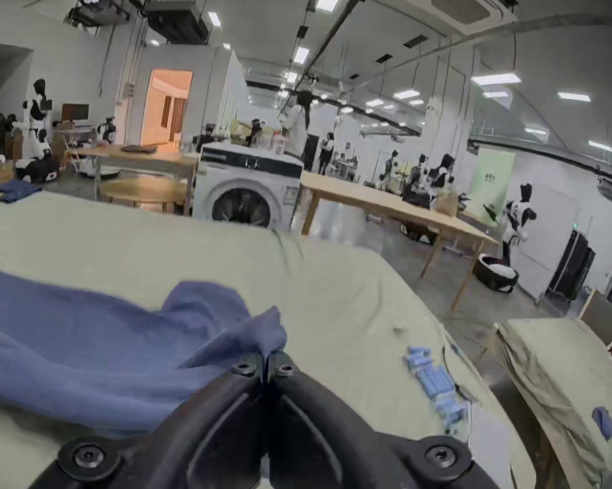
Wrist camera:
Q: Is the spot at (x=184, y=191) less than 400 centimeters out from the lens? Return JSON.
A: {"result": true}
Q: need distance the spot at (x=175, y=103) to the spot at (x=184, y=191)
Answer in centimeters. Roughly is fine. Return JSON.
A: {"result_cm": 556}
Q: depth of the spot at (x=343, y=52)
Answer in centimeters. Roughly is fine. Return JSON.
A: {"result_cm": 730}
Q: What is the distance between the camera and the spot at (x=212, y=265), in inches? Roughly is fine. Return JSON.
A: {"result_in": 26}
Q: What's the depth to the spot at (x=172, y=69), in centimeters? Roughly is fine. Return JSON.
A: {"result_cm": 456}
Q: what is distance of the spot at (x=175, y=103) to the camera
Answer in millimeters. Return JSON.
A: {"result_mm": 5426}
